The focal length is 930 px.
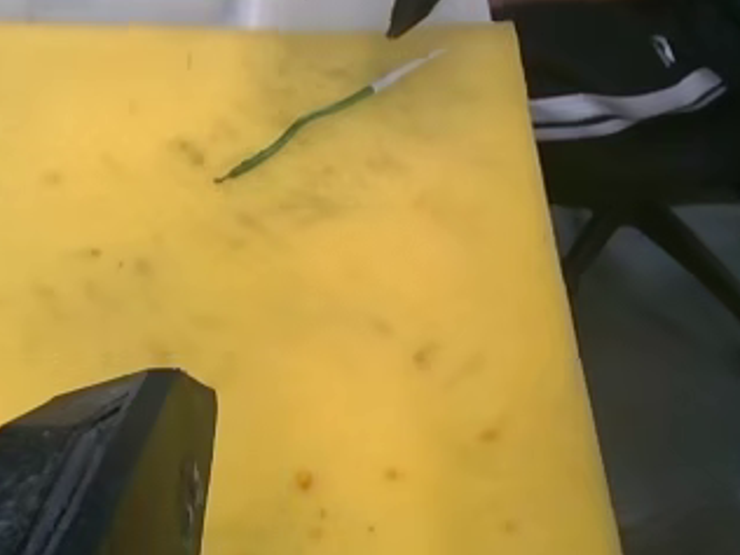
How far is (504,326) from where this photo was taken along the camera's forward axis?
289 millimetres

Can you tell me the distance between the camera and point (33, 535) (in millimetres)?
65

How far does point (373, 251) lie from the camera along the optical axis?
12.36 inches

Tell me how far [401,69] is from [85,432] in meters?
0.347

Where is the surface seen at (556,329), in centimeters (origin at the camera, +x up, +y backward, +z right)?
(-1.6, -28.8, 5.9)

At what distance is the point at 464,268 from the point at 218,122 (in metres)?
0.125

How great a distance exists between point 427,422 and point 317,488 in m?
0.038

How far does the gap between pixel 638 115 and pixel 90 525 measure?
37.30 inches

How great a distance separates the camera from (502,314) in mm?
292

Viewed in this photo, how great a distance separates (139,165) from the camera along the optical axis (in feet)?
1.143

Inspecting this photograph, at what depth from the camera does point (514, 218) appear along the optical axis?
32.7 cm

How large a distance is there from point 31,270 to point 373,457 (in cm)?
13.1

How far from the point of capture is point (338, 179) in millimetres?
345

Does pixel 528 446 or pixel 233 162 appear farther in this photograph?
pixel 233 162

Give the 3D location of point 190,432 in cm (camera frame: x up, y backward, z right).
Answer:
(-1.6, -9.4, -1.8)

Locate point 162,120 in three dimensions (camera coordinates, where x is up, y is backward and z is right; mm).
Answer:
(62, -372, -81)

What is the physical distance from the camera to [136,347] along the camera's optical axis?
27.9 centimetres

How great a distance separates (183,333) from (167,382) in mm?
199

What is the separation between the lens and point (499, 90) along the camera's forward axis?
1.288ft
